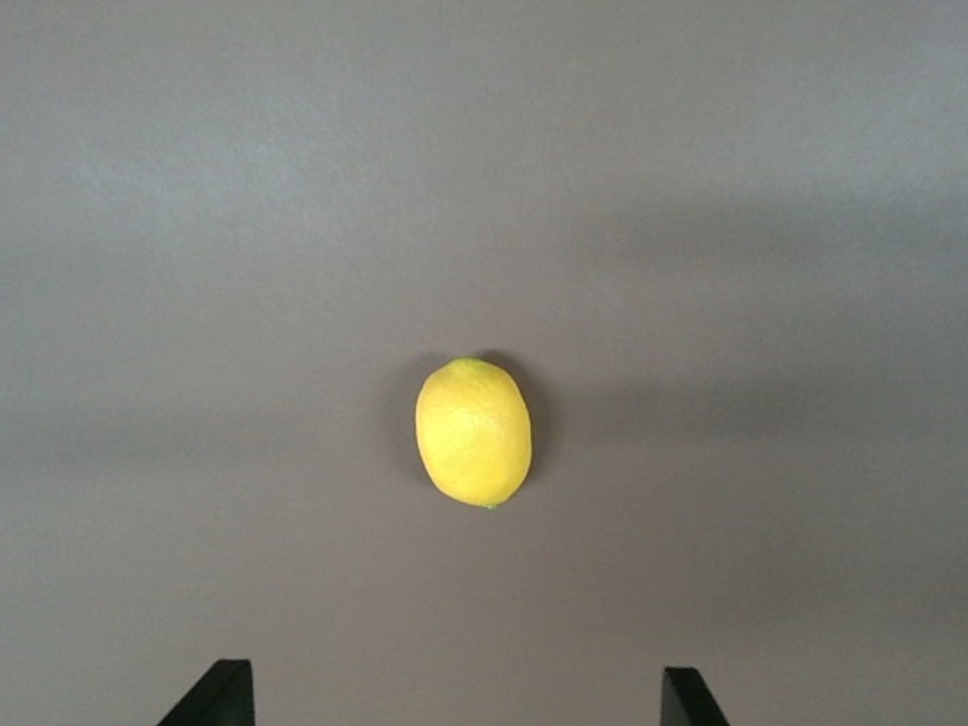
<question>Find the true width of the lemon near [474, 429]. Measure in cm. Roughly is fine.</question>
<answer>Approximately 6 cm.</answer>
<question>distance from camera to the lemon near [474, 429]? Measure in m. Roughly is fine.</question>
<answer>It's 0.36 m away.</answer>
